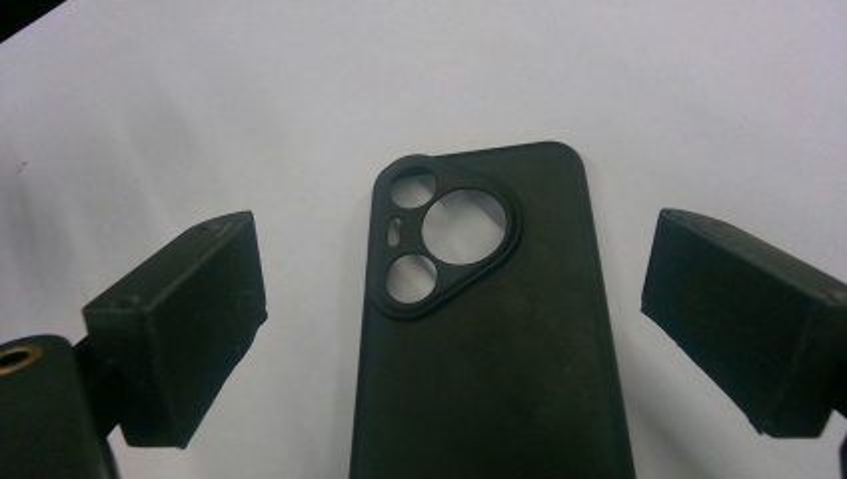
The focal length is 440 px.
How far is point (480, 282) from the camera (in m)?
0.139
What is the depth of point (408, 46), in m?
0.213
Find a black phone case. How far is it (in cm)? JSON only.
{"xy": [490, 402], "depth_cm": 12.2}
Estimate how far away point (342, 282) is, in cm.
16.3
